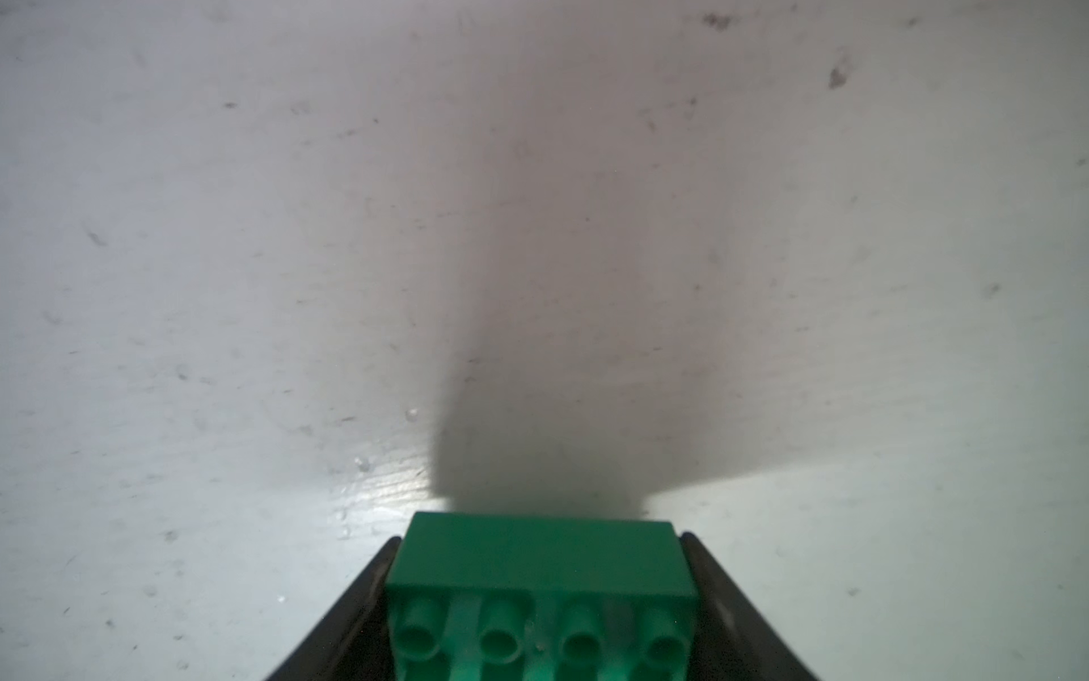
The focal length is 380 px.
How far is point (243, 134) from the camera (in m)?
0.08
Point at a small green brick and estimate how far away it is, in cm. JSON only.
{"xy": [535, 599], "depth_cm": 7.6}
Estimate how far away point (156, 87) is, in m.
0.08
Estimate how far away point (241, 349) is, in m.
0.10
